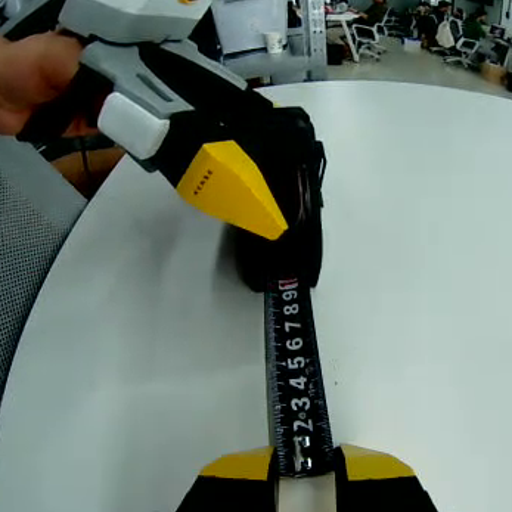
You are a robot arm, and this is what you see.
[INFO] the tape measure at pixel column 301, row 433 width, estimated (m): 0.02
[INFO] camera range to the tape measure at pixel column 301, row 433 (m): 0.12
